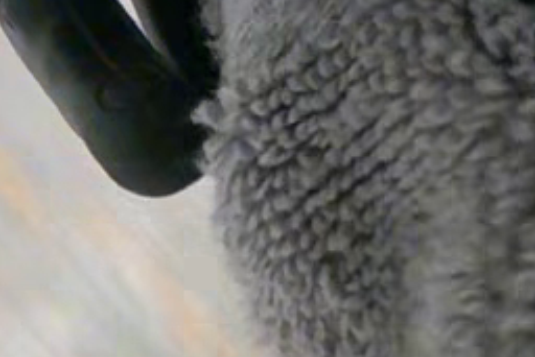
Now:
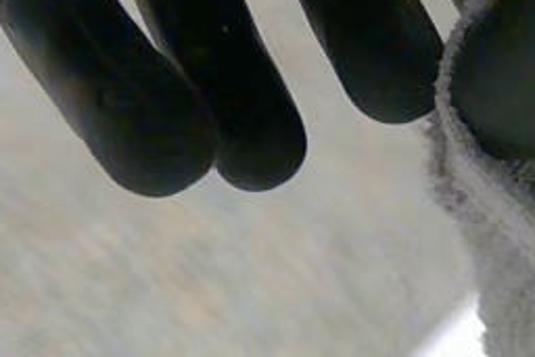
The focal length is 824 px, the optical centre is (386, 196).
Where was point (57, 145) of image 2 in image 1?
out of view
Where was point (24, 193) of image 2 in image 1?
out of view
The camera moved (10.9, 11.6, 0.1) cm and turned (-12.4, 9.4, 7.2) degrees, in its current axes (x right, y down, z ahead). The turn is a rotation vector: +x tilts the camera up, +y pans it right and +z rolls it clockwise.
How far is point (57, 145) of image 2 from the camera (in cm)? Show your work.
In image 1: out of view, so can't triangulate
Depth by eye ≈ 54.5 cm
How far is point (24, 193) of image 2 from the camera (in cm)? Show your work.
In image 1: out of view, so can't triangulate
Depth by eye ≈ 54.3 cm
